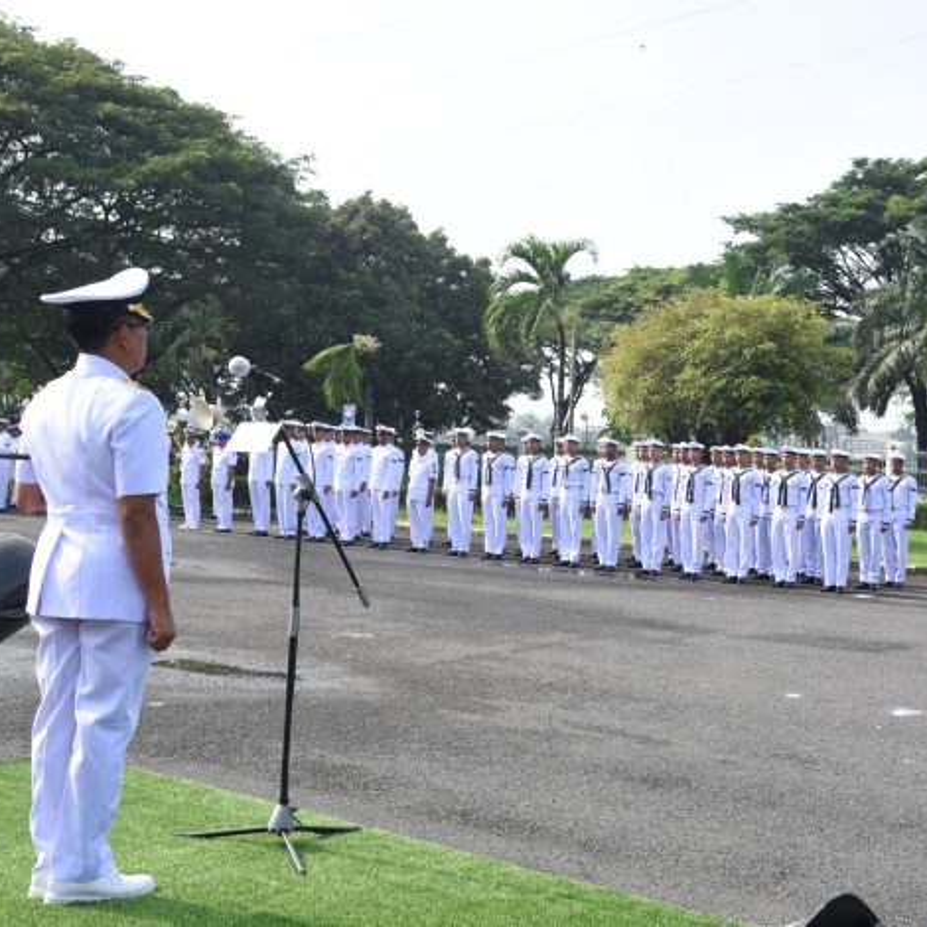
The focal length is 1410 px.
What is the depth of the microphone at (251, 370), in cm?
523.0
